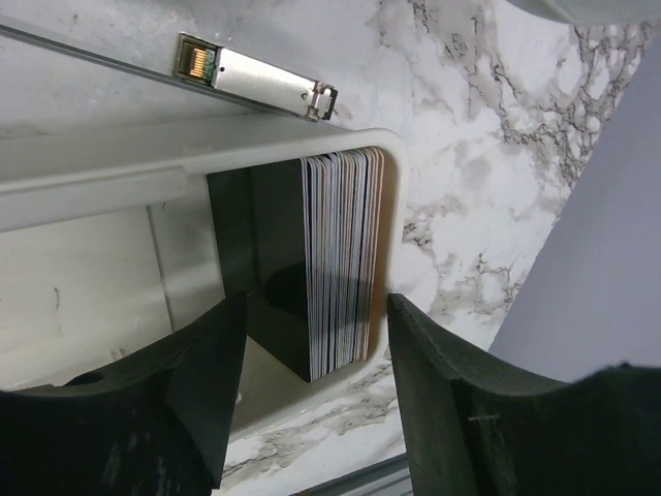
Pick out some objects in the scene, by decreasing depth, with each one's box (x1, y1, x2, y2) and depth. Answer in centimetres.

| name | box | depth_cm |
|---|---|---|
| white plastic bin | [0, 115, 408, 439] | 14.3 |
| black card stack | [208, 148, 384, 381] | 11.9 |

